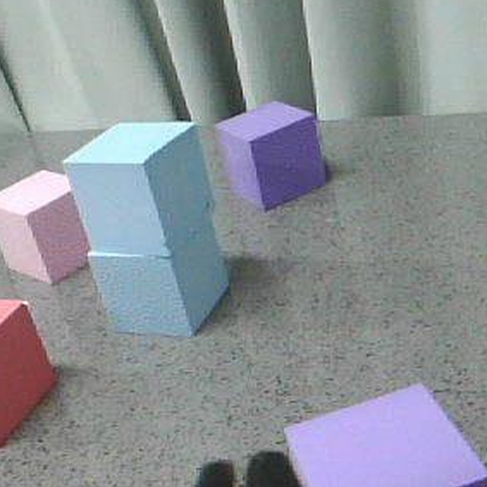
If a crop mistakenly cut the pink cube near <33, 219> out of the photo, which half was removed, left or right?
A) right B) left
B
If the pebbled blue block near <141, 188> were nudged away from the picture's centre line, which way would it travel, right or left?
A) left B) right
A
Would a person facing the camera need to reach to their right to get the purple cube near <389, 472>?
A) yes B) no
B
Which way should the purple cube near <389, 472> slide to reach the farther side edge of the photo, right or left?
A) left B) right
A
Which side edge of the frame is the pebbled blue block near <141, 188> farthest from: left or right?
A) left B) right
B
